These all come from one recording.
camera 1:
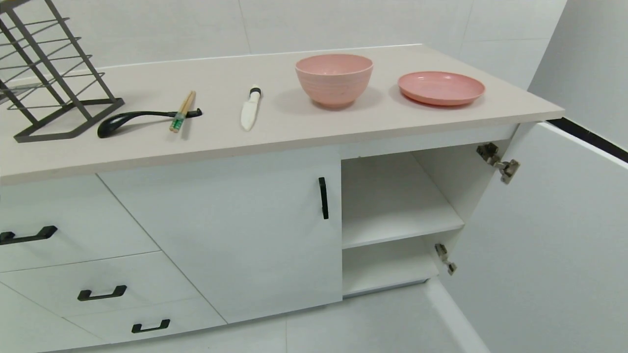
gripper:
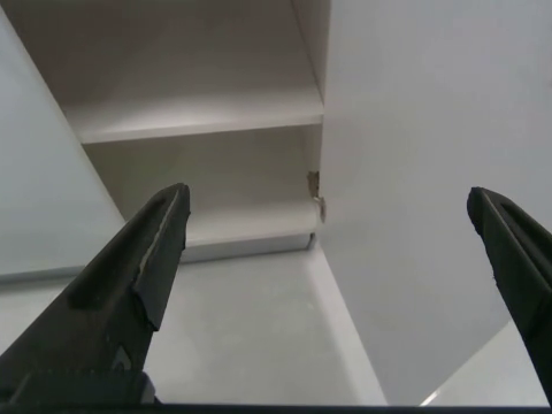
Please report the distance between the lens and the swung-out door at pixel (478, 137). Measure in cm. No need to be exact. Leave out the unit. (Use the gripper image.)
25
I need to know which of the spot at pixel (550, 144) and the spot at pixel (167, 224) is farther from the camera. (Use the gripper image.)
spot at pixel (550, 144)
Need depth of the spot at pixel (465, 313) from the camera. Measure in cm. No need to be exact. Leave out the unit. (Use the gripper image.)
31
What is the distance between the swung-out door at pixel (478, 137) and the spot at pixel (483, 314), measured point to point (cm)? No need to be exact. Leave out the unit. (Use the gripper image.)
14
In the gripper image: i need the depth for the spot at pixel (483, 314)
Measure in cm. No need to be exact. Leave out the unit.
28
